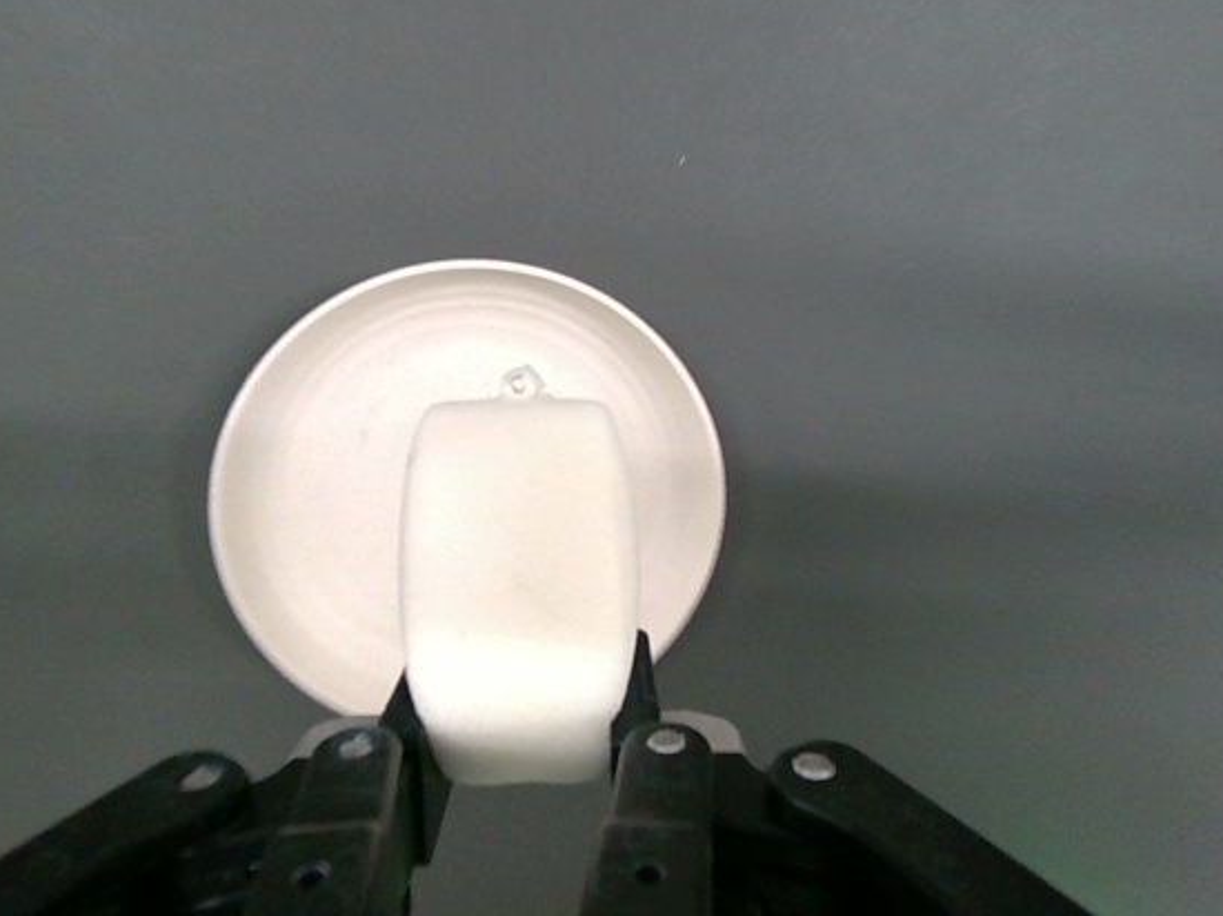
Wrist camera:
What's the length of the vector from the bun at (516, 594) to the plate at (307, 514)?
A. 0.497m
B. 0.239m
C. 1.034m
B

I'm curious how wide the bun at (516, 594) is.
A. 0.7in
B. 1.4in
B

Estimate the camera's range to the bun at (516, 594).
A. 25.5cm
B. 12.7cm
B

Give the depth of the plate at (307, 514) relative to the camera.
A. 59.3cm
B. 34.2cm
B

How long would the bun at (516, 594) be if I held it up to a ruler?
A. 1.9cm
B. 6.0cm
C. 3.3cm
B

